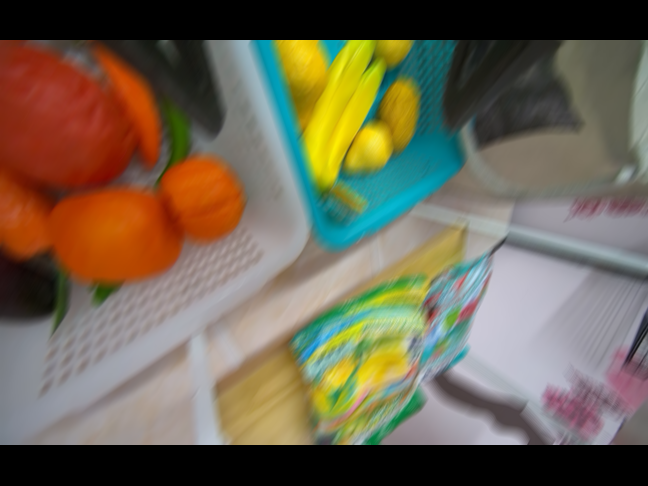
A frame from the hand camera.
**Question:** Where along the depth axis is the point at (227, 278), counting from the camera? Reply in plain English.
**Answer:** Estimated at 19.3 cm.

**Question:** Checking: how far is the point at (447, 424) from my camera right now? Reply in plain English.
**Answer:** Somewhere near 43.0 cm.

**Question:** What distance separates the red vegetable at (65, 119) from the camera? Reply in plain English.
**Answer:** 13.0 cm or so.

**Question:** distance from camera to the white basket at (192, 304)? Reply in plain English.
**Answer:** I'd estimate 18.0 cm.

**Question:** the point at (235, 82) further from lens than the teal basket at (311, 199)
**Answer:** Nope.

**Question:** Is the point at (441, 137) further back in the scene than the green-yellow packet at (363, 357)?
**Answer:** Yep.

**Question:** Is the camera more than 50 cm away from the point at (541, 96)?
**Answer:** Nope.

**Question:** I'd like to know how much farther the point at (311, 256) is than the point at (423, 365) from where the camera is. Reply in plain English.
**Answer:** Something like 9.6 cm.

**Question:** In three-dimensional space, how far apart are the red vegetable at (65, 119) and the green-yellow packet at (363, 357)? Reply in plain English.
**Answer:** Somewhere around 23.5 cm.

